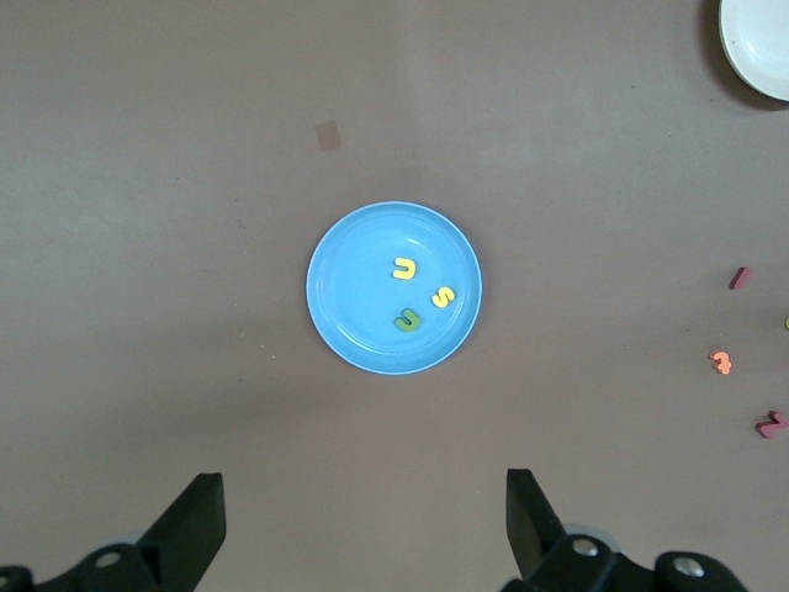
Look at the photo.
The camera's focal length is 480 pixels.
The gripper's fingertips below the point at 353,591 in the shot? no
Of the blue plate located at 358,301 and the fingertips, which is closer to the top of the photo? the blue plate located at 358,301
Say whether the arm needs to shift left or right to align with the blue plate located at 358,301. left
